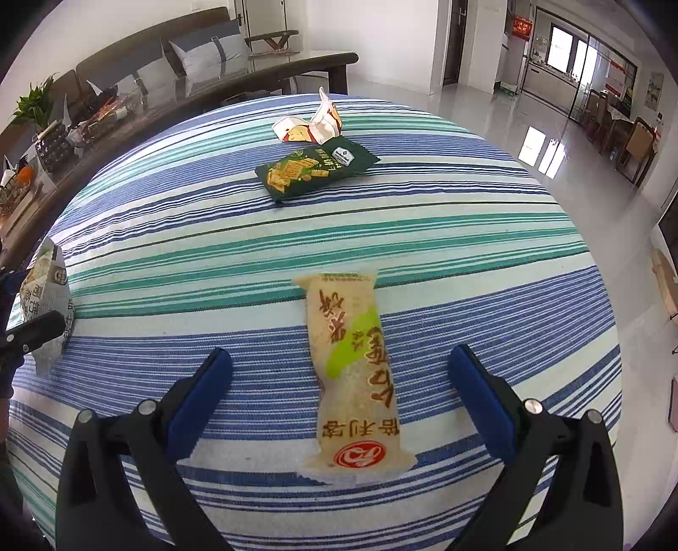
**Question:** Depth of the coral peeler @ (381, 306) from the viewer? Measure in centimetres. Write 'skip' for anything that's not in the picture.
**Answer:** skip

**Question:** Give a pixel on the long beige rice-cake wrapper, and its distance along the optical axis in centimetres. Write 'skip' for anything that's not in the picture.
**Answer:** (354, 373), 8.6 cm

**Question:** At which pixel can you see a dark green cracker packet, and how far away, in centimetres? Write 'skip' for anything that's not in the picture.
**Answer:** (315, 169), 17.5 cm

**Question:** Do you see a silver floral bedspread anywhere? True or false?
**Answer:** False.

